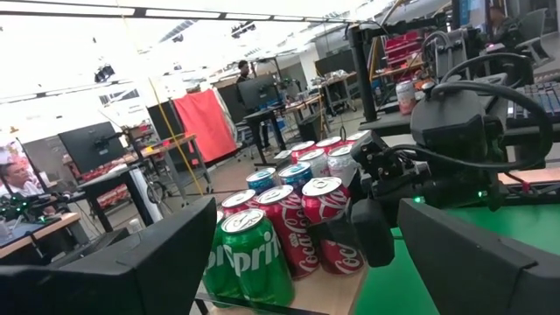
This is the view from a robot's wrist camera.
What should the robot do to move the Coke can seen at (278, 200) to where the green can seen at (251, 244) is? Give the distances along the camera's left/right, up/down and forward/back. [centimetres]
left by 3.0 centimeters, then down by 4.2 centimeters, then back by 5.2 centimeters
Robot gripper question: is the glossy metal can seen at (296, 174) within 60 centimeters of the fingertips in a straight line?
yes
